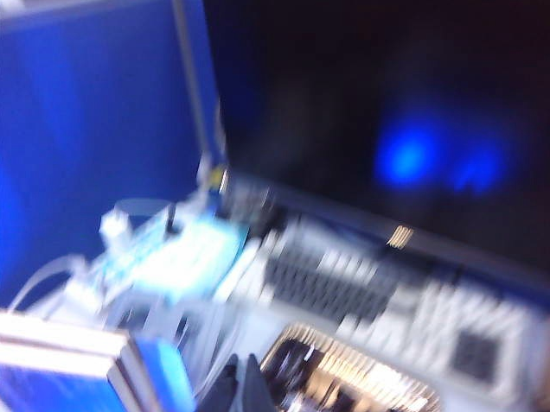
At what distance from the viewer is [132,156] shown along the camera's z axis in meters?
0.787

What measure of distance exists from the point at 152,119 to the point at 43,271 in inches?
13.66

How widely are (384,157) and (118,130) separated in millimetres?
504

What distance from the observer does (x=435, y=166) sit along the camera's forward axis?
0.455 m

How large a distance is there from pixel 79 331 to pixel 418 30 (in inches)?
16.98

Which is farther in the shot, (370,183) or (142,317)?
(142,317)

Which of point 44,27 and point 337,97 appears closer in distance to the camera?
point 337,97

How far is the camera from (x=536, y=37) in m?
0.328

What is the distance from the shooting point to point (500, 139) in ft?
1.296

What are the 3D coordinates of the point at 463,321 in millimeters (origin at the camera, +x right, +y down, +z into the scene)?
(278, 172, 583)

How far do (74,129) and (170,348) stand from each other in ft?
1.503

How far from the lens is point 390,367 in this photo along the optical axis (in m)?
0.564

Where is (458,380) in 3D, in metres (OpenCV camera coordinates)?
(0.249, 0.237, 0.535)

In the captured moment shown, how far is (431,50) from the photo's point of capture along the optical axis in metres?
0.384

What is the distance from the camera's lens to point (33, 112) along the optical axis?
610mm

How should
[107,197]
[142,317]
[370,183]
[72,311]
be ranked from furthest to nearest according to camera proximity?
[107,197] > [72,311] > [142,317] > [370,183]

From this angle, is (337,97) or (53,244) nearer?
(337,97)

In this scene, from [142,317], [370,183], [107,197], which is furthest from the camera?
[107,197]

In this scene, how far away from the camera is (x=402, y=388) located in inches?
21.33

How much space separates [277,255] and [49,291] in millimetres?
423

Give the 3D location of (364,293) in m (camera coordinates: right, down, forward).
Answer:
(0.145, 0.142, 0.637)

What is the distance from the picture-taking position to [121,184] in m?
0.787

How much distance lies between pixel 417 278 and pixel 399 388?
0.589 ft
